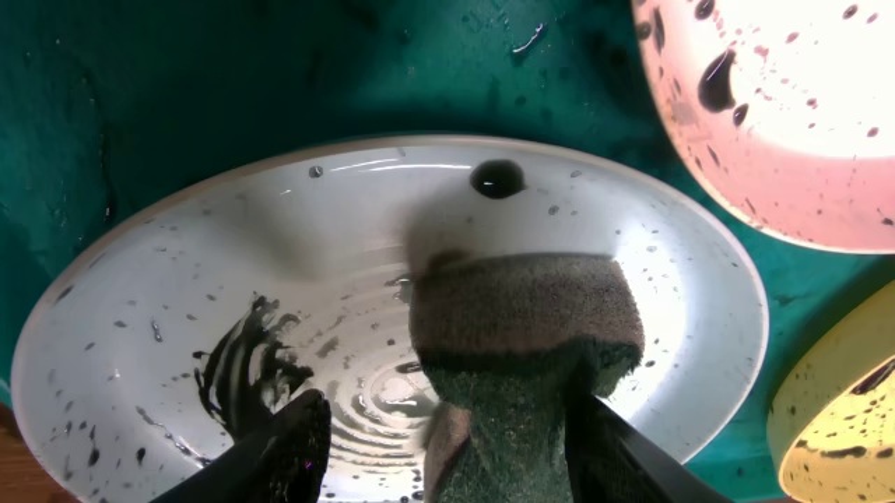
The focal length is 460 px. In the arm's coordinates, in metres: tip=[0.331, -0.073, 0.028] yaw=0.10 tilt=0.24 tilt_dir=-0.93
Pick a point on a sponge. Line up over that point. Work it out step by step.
Sponge: at (525, 329)
Where the gripper would land: (432, 313)
Offset right in the image ≈ 0.016 m
Offset up in the image ≈ 0.019 m, after correcting for the viewing angle (in raw pixels, the point is below the landing spot)
Image right, in the arm's axes = (cos(yaw), sin(yaw)) = (cos(0.10), sin(0.10)) = (0.995, 0.100)
Image up, in the arm's axes = (-sin(yaw), cos(yaw)) = (-0.100, 0.995)
Move = offset right × image right + offset up × image up = 0.016 × (0.995, 0.100) + 0.019 × (-0.100, 0.995) = (0.014, 0.021) m
Goal = tip + move = (0.331, -0.073) + (0.014, 0.021) = (0.345, -0.052) m
Length of the move = √(0.014² + 0.021²) = 0.025 m
Lined up to begin with (within 0.02 m)? 0.025 ≥ 0.02, so no
